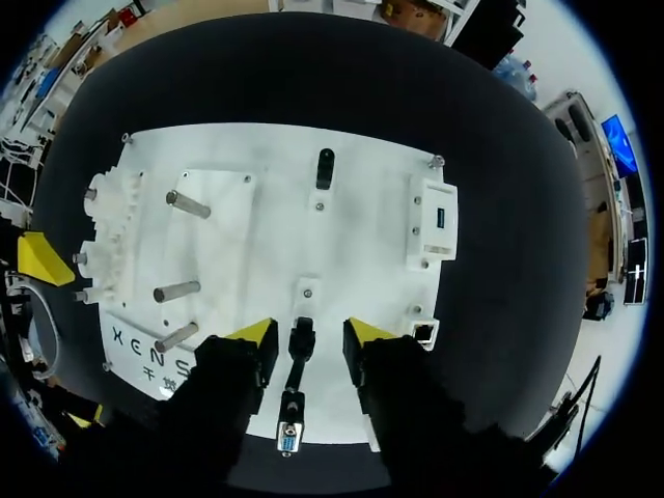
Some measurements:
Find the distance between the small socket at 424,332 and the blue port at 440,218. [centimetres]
7.2 centimetres

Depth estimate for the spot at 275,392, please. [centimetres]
12.9 centimetres

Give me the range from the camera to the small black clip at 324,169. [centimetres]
10.5 centimetres

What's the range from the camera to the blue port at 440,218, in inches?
4.7 inches

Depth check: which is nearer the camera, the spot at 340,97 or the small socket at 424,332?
the small socket at 424,332

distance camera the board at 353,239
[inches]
5.5 inches

